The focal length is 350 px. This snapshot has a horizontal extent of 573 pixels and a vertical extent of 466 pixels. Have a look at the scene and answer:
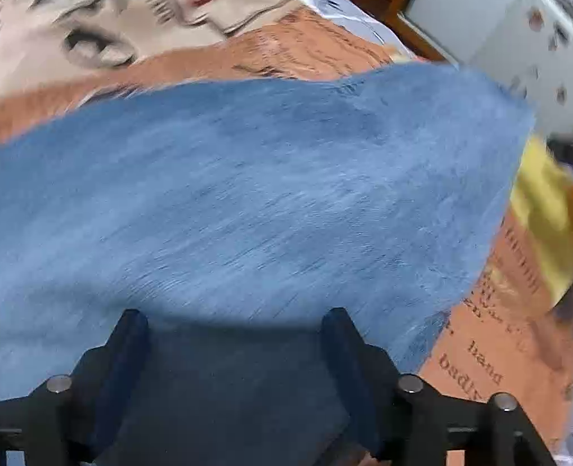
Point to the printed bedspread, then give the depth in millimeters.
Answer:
[134,1], 243 millimeters

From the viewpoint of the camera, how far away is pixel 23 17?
0.662 ft

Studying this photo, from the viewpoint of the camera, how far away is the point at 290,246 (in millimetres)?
138

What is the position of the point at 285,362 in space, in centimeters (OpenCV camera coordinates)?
(0.1, 4.6, 11.9)

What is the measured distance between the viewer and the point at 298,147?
17.9cm

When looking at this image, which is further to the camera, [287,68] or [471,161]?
[287,68]

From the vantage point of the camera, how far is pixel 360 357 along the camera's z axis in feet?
0.303

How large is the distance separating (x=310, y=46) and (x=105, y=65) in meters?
0.206

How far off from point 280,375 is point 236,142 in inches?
4.33

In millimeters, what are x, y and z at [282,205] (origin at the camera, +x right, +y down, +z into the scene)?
(-2, -12, 147)

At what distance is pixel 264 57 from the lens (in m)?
0.310

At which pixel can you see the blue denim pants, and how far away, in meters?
(190, 215), 0.135 meters

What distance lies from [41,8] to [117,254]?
11.06 inches

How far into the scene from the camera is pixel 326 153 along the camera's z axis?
0.599 feet

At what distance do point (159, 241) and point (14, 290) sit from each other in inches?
2.59

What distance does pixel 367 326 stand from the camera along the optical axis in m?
0.130

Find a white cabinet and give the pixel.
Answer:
(556, 52)

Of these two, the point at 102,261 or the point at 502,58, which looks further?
the point at 502,58

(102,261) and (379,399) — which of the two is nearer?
(379,399)

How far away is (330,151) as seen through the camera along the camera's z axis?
18.6cm
